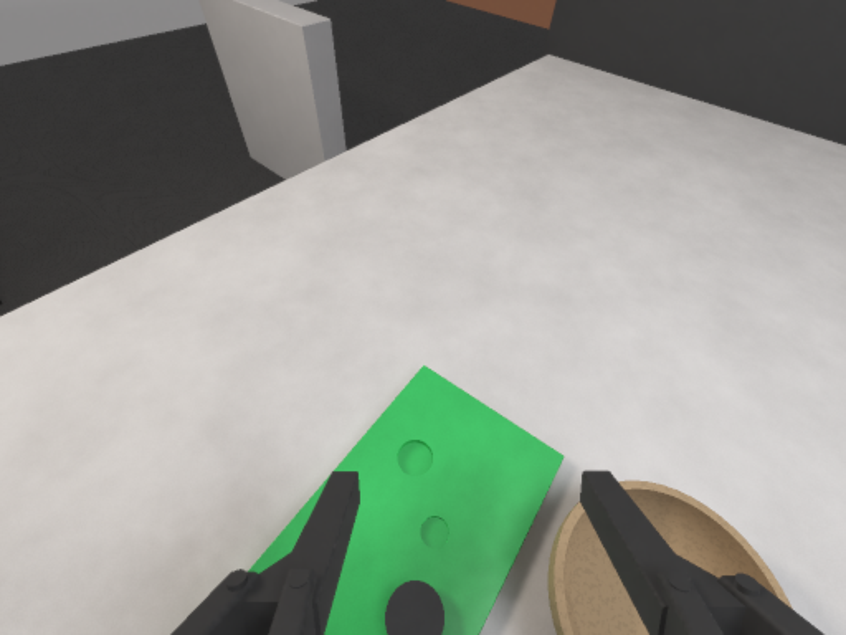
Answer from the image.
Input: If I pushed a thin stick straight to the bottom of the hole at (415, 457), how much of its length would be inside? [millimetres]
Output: 5 mm
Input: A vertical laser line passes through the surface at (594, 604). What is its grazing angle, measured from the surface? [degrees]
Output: 90°
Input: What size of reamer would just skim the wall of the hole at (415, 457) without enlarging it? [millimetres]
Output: 21 mm
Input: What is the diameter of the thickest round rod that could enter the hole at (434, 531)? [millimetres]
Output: 15 mm
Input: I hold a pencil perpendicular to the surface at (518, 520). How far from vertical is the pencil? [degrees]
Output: 0°
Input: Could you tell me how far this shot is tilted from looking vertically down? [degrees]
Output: 38°
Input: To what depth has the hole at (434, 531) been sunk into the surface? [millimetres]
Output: 3 mm
